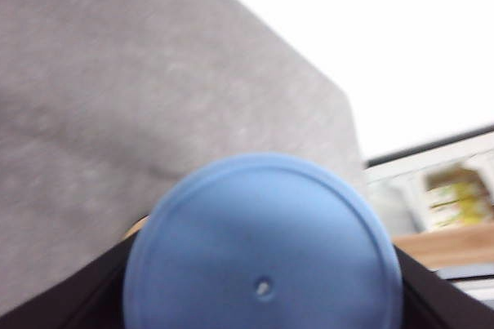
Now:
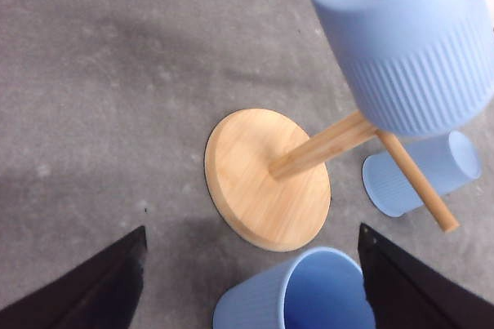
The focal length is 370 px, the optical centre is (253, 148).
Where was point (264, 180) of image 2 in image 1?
hidden
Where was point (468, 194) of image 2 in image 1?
hidden
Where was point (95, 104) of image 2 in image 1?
[10, 205]
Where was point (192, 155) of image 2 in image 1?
hidden
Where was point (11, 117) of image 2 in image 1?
out of view
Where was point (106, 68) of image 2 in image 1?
[30, 163]
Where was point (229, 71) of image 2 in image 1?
[155, 169]
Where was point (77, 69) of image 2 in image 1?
out of view
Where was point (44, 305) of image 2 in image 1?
on the gripper
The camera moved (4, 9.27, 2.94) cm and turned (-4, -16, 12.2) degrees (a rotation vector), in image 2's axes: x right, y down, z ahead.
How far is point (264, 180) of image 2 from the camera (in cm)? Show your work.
Same point in image 1: hidden, so can't triangulate
Estimated depth: about 36.8 cm
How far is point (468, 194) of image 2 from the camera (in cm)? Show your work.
Same point in image 1: hidden, so can't triangulate
Estimated depth: about 60.5 cm
